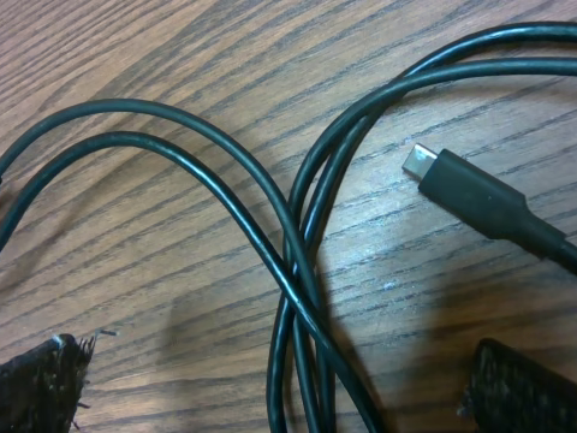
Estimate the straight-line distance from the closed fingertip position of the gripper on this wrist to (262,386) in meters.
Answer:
0.026

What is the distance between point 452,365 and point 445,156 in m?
0.052

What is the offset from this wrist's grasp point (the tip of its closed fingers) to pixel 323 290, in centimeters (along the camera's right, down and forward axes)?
(1.1, -1.4, 1.5)

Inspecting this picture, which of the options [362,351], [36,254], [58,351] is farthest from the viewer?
[36,254]

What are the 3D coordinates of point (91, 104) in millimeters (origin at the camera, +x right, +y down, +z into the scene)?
(-68, -39, 134)

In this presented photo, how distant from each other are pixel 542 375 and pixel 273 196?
0.235 feet

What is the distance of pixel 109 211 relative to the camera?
138mm

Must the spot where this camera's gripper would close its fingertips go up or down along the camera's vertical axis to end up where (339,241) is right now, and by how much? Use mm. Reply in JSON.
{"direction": "up", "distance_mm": 27}

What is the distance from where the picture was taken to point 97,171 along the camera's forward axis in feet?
0.462

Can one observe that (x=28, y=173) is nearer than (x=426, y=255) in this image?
No

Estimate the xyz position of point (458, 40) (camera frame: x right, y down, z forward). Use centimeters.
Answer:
(4.3, -4.5, 9.9)

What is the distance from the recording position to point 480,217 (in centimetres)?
9.2

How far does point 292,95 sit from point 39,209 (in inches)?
4.27

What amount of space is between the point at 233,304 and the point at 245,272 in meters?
0.011

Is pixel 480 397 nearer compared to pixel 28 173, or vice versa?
pixel 480 397

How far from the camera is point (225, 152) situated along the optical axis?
0.407 feet

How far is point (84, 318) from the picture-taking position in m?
0.138

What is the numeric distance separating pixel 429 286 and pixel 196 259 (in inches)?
2.76

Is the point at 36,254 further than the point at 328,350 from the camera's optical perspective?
Yes

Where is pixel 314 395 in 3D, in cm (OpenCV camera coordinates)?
(0.7, 4.8, 10.5)

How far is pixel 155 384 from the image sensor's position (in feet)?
0.415

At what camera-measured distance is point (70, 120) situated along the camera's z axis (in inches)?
5.80

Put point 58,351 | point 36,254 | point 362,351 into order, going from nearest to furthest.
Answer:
point 58,351, point 362,351, point 36,254

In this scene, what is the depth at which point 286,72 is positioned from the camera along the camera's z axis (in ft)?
0.390

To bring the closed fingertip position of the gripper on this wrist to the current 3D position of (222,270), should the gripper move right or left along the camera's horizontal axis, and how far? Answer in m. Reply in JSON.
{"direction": "left", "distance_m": 0.019}

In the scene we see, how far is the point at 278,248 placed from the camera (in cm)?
11.6

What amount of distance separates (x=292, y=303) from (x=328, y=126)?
4.9 cm
